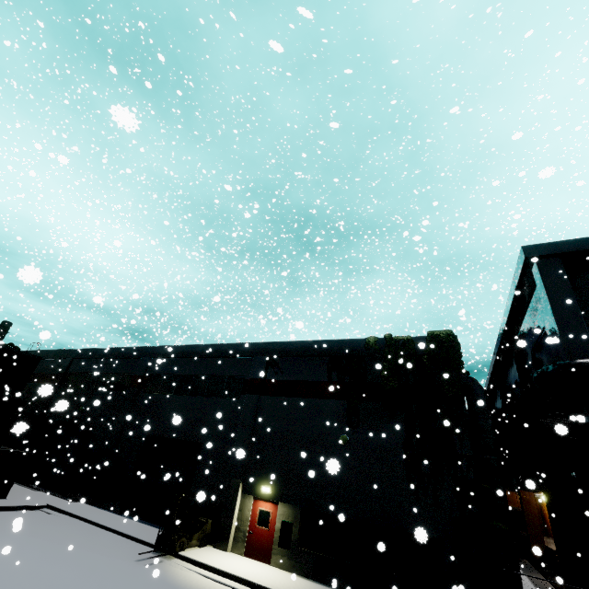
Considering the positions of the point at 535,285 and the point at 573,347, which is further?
the point at 535,285

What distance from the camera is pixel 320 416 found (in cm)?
1593

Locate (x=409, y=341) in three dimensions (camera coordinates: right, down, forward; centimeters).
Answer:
(616, 253, 1571)

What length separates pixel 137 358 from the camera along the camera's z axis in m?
24.8

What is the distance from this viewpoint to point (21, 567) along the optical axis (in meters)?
10.2

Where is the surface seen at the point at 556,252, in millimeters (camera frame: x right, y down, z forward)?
(13023, -2083, 14648)

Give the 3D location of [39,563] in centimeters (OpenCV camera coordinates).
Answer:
(-925, 975, 1066)

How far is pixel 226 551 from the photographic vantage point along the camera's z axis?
14.3m

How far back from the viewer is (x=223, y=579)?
11.7m

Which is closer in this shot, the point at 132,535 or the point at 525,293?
the point at 132,535

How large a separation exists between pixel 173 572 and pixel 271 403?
8.16 m

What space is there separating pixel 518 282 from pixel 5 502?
104 feet

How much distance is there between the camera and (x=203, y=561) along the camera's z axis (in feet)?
41.0

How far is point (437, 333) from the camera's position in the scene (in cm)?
1527

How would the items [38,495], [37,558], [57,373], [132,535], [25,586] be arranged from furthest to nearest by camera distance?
[57,373] → [38,495] → [132,535] → [37,558] → [25,586]

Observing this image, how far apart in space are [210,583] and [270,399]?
817 cm

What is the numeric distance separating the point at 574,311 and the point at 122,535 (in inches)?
947

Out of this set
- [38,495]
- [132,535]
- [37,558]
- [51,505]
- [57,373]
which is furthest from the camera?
[57,373]

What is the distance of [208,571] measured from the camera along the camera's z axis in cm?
1222

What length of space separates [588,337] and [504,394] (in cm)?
2017

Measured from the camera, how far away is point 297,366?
18047 mm

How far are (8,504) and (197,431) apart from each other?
1036 cm

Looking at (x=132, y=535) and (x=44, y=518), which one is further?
(x=44, y=518)
